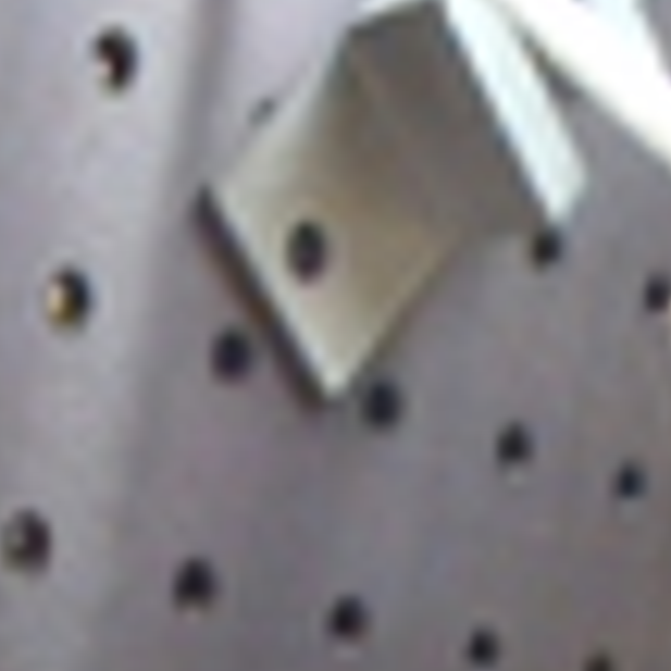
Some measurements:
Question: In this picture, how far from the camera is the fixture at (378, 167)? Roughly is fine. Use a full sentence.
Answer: The distance between the camera and the fixture at (378, 167) comes out to 19 cm.

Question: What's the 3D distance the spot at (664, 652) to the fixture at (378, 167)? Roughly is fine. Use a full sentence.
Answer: The spot at (664, 652) and the fixture at (378, 167) sit about 9 cm from each other.

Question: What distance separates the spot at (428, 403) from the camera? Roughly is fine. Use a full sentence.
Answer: In camera coordinates, the spot at (428, 403) has a depth of 20 cm.

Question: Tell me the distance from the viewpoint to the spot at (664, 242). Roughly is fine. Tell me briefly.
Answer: The spot at (664, 242) sits 22 cm from the camera.

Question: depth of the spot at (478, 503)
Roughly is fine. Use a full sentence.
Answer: The image puts the spot at (478, 503) at a depth of 20 cm.

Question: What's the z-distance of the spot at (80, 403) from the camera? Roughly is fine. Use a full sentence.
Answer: The z-distance from the camera to the spot at (80, 403) is 17 cm.

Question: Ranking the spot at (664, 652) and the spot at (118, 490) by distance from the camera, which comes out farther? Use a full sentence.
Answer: Ranking the spot at (664, 652) and the spot at (118, 490) by depth, the farther comes out as the spot at (664, 652).

